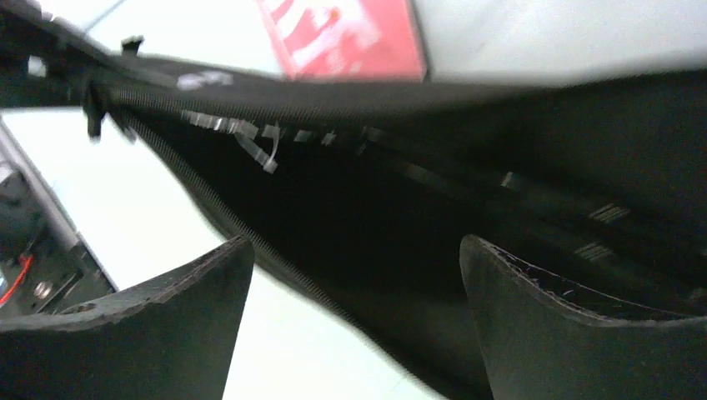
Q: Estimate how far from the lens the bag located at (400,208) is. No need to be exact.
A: 0.33 m
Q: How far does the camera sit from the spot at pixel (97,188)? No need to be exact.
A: 0.44 m
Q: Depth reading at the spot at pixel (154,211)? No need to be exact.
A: 0.41 m
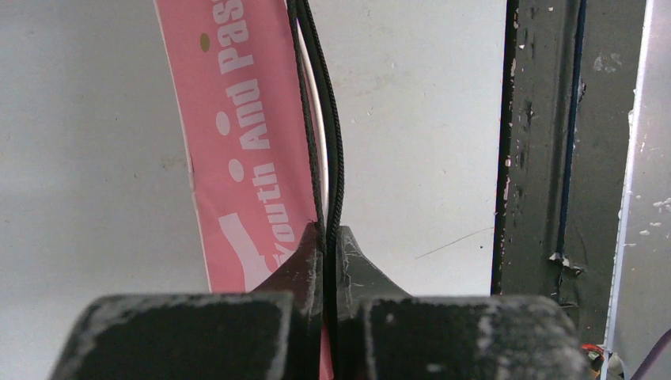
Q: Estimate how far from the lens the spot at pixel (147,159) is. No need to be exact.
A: 0.24 m
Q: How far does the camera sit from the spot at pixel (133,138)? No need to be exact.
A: 0.24 m
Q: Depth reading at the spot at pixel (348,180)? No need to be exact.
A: 0.27 m
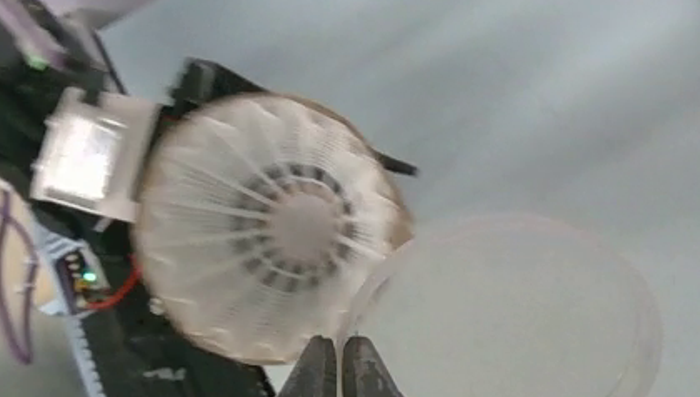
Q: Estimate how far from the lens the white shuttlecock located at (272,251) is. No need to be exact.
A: 0.20 m
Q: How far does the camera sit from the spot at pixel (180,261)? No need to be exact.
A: 0.19 m
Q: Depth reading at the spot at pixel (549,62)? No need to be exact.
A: 0.63 m
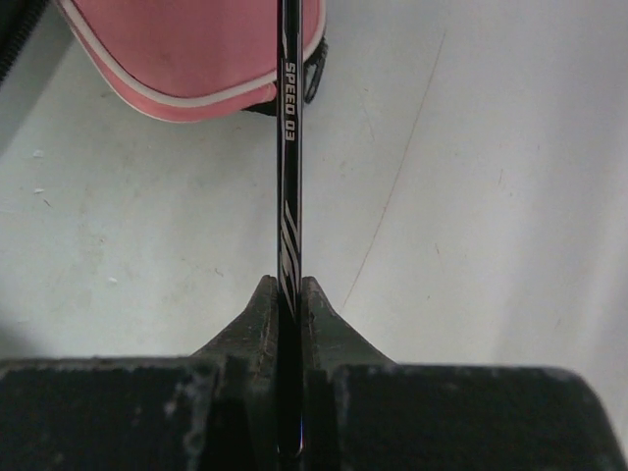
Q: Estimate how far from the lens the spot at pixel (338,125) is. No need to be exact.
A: 0.20 m
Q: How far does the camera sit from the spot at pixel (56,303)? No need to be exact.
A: 0.15 m
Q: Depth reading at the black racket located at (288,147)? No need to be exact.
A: 0.10 m
